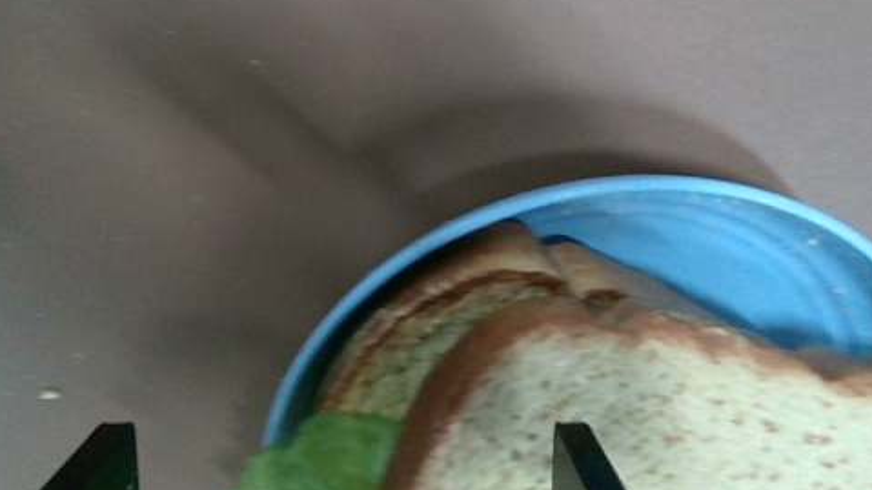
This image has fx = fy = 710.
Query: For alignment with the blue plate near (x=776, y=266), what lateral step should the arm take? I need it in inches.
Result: 4.9in right
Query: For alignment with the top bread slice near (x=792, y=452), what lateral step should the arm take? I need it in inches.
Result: 4.4in right
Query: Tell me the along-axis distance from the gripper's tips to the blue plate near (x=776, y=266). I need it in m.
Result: Roughly 0.045m
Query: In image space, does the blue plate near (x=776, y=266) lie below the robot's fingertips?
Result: No
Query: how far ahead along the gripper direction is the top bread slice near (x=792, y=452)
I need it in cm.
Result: Roughly 1.1cm
